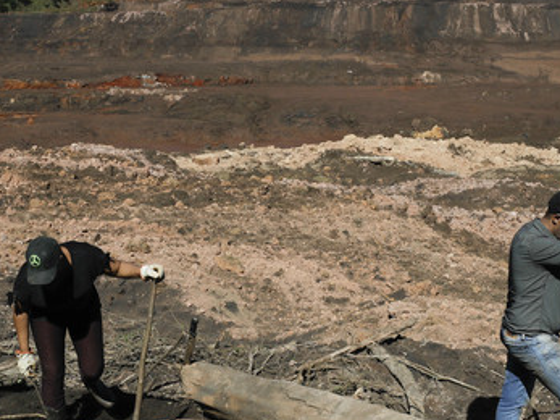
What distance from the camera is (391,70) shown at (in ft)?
78.1

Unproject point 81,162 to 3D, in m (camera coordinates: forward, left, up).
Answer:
(12.35, 3.25, 0.78)

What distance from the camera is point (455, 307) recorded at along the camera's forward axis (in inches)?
275

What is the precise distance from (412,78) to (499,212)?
13569mm

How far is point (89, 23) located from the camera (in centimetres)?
2857

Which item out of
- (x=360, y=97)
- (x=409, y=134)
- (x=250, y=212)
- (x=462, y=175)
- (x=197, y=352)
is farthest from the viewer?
(x=360, y=97)

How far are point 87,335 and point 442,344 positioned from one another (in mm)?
2801

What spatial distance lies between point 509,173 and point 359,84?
1071cm

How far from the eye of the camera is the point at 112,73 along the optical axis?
23.6 metres

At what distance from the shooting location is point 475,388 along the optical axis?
521cm

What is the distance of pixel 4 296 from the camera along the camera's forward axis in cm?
726

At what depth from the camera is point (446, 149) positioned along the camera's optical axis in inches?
558

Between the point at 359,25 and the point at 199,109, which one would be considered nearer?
the point at 199,109

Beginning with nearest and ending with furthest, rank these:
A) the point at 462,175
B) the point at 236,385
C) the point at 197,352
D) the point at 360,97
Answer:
the point at 236,385
the point at 197,352
the point at 462,175
the point at 360,97

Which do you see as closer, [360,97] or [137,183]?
[137,183]

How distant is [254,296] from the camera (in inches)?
293

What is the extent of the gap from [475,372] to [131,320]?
292 cm

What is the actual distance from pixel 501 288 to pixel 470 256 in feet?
3.34

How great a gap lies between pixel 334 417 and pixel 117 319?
3.16 metres

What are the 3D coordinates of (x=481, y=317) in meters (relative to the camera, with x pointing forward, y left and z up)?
(6.73, -1.77, -0.95)

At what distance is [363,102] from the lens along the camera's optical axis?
65.0 ft

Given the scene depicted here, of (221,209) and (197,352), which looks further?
(221,209)

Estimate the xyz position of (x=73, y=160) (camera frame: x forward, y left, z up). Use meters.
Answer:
(12.35, 3.39, 0.81)
